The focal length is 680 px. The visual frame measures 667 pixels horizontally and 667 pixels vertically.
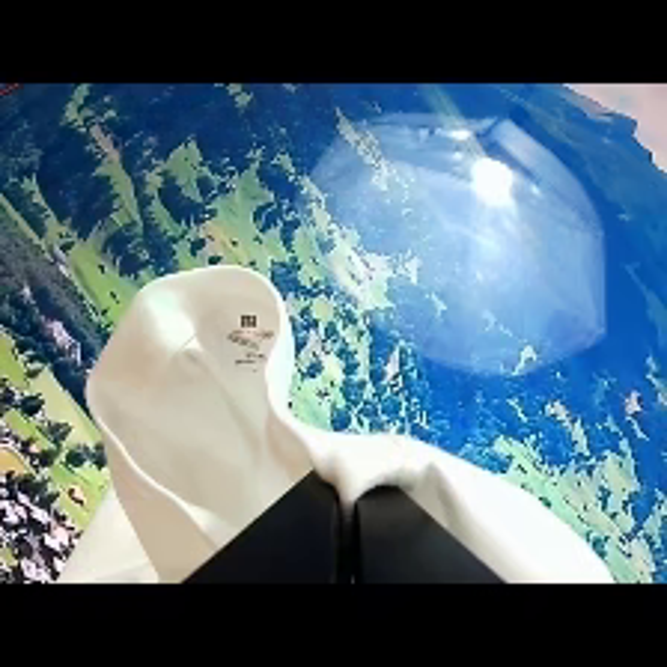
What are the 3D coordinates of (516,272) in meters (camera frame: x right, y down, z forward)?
(0.159, -0.069, 0.490)

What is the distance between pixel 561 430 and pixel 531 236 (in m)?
0.15

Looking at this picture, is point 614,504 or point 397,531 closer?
point 397,531

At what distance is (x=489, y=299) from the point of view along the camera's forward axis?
0.48m

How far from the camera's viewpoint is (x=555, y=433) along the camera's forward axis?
44.5 centimetres

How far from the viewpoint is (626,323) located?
47.6 centimetres

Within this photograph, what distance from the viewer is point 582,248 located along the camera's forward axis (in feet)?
1.65

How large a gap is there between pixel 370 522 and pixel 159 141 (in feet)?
1.16

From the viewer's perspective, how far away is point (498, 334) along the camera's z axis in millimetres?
471

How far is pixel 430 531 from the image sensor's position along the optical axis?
12.4cm

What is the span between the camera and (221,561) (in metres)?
0.11

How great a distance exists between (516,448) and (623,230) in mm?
199

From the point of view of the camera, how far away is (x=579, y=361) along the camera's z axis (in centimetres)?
46.5

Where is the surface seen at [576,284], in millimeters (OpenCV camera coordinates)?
(202, -61, 490)

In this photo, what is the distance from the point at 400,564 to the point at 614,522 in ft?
1.21

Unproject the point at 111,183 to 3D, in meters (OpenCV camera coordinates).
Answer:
(-0.106, -0.108, 0.397)

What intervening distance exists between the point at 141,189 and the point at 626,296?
34.0 cm

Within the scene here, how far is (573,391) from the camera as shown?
17.97 inches

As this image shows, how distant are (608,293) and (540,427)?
0.12 m

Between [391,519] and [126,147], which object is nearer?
[391,519]
